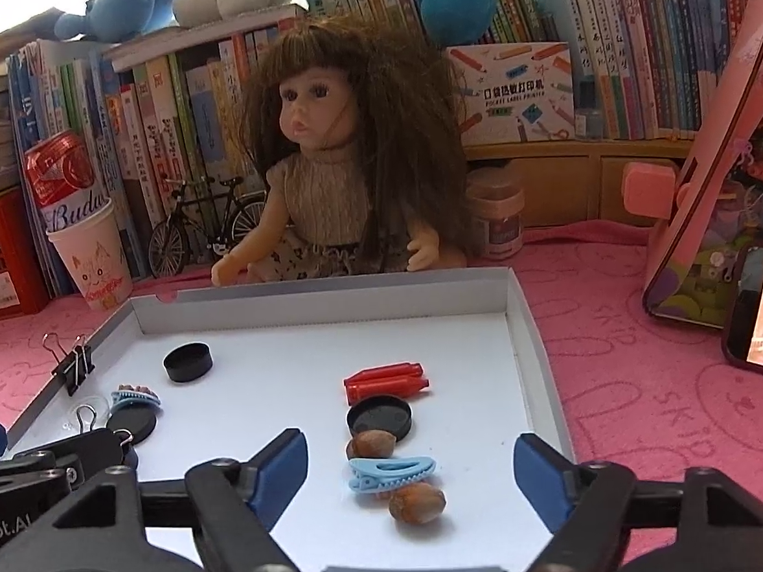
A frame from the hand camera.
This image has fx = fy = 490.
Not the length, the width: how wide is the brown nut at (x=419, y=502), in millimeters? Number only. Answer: 23
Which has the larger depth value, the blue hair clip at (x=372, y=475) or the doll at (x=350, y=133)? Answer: doll
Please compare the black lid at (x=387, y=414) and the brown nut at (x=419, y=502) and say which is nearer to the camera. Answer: brown nut
